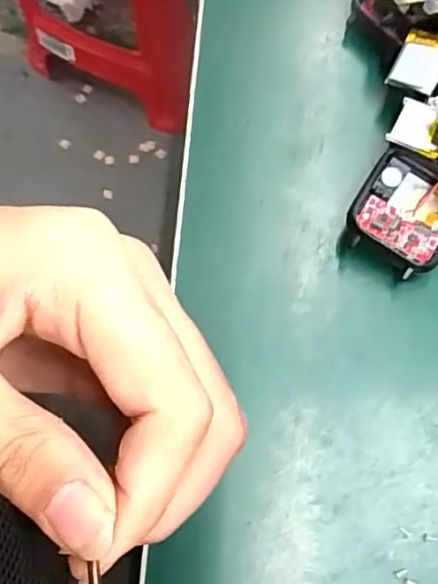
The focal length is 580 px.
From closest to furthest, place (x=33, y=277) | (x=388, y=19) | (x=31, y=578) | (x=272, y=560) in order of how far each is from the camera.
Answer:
(x=33, y=277)
(x=272, y=560)
(x=388, y=19)
(x=31, y=578)

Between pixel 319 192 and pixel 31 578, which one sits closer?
pixel 319 192

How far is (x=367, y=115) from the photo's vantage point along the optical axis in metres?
0.24

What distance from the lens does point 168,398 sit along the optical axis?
0.12m

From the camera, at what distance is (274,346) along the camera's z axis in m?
0.21

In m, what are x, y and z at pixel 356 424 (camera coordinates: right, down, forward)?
(0.049, 0.047, 0.199)

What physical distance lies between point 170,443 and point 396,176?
0.488 feet

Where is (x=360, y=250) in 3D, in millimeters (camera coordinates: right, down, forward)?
(53, -15, 220)

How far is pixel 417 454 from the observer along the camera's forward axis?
195mm

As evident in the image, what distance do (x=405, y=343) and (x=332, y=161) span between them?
7.8cm

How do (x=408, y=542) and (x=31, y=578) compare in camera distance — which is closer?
(x=408, y=542)

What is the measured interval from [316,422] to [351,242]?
6.6 cm

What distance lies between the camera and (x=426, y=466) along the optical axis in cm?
19.4

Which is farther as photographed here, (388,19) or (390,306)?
(388,19)

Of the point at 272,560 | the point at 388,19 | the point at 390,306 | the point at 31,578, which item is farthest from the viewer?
the point at 31,578

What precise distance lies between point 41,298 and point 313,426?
0.12m

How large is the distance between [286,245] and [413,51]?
0.280 feet

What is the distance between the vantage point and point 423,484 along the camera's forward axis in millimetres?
192

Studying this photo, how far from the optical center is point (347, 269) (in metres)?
0.22

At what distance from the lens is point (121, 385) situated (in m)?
0.12

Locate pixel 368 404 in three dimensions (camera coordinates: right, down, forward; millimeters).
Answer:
(53, 40, 201)

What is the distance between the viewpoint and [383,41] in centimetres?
24.6

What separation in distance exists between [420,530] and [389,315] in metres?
0.08
